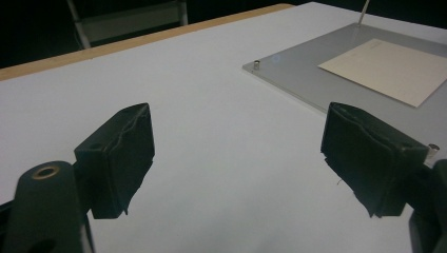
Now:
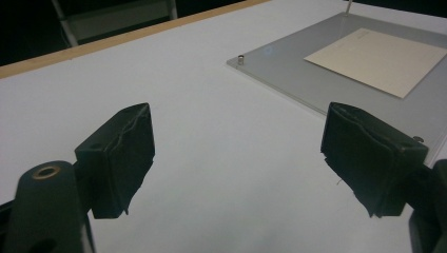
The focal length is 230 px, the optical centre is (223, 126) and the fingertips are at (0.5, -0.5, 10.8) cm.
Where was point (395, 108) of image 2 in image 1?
[410, 116]
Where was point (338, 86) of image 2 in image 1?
[352, 94]
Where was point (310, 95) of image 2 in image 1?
[324, 101]
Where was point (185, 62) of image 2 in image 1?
[201, 65]
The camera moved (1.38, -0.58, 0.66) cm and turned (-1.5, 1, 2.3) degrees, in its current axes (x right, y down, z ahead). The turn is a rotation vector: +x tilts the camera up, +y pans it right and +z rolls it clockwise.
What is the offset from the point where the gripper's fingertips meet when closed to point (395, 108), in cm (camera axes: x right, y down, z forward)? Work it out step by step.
In image 1: (410, 116)
Lens distortion: small
Without the rotation = (410, 116) rotated by (1.5, -1, -2.3) degrees = (403, 103)
Parallax in x = 403 − 395 = 8 px, too small to triangulate
Estimated depth ≈ 25.1 cm
Right of the camera ≈ 19.0 cm
Down from the camera ≈ -2.1 cm
From the fingertips = (right, down, depth) − fingertips = (19.0, -2.1, 25.1) − (0.5, -0.5, 10.8) = (18.5, -1.6, 14.3) cm
Would closing now pinch that exact spot? no
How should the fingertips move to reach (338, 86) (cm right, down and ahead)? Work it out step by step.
In image 1: (352, 94)
Lens distortion: small
Without the rotation = (352, 94) rotated by (1.5, -1, -2.3) degrees = (346, 83)
Parallax in x = 346 − 338 = 8 px, too small to triangulate
Estimated depth ≈ 28.2 cm
Right of the camera ≈ 14.3 cm
Down from the camera ≈ -4.9 cm
From the fingertips = (right, down, depth) − fingertips = (14.3, -4.9, 28.2) − (0.5, -0.5, 10.8) = (13.8, -4.4, 17.4) cm
Would closing now pinch that exact spot? no
